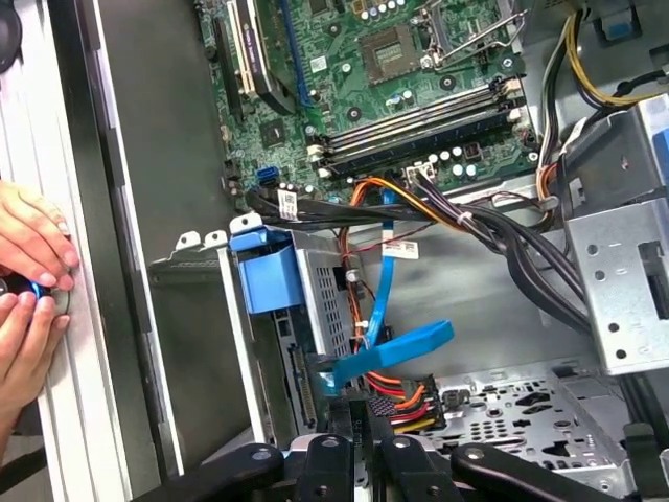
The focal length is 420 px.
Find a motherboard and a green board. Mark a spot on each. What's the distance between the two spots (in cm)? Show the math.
Motherboard: at (338, 93), depth ≈ 34.0 cm
Green board: at (330, 37), depth ≈ 34.4 cm
Gap across the image ≈ 4.9 cm
Depth gap = 34.4 - 34.0 = 0.4 cm
Straight-line distance = sqrt(gap across the image^2 + depth gap^2) = sqrt(4.9^2 + 0.4^2) = 4.9 cm
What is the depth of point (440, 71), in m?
0.316
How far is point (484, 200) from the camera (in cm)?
31.0
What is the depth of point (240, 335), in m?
0.207
